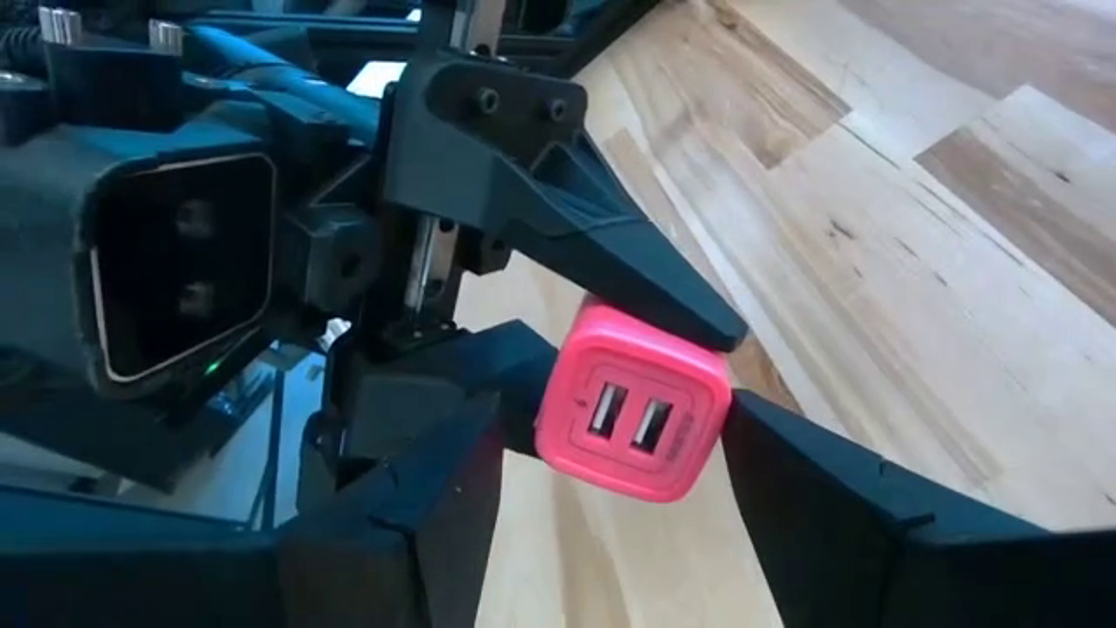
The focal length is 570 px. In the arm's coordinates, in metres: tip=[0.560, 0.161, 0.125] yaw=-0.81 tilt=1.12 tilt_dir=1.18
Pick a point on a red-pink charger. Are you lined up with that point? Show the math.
Red-pink charger: pixel (637, 400)
Going straight down, the gripper lands at: (623, 408)
Gap right in the picture: about 0.005 m
Gap up in the picture: about -0.001 m
Picture right, in the arm's axes = (cos(yaw), sin(yaw)) = (cos(-0.81), sin(-0.81)) = (0.689, -0.724)
Picture up, in the arm's axes = (-sin(yaw), cos(yaw)) = (0.724, 0.689)
Move = gap right * picture right + gap up * picture up = 0.005 * (0.689, -0.724) + (-0.001) * (0.724, 0.689) = (0.003, -0.004) m
New position = tip + move = (0.560, 0.161) + (0.003, -0.004) = (0.563, 0.157) m
Length of the move = sqrt(0.003^2 + (-0.004)^2) = 0.005 m
Lined up (within 0.02 m)? 0.005 < 0.02, so yes
